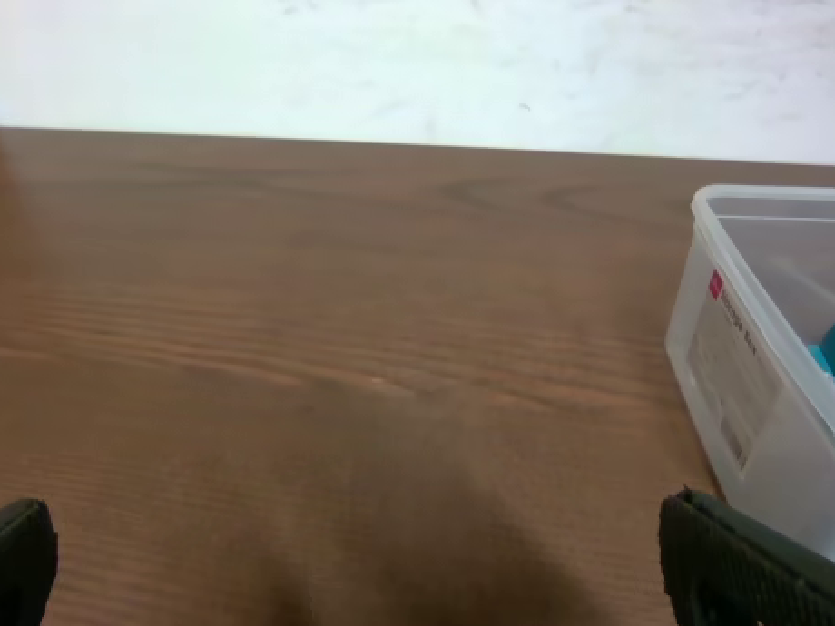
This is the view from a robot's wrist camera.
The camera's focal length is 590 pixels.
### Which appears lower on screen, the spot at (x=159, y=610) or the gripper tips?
The spot at (x=159, y=610) is lower in the photo.

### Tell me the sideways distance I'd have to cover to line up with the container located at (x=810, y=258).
Maybe 24.3 centimeters to the right.

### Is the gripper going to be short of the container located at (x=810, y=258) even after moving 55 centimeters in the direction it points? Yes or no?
no

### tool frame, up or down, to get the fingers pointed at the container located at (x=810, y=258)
Shift down.

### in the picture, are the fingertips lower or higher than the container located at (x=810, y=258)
The fingertips are lower in the picture.

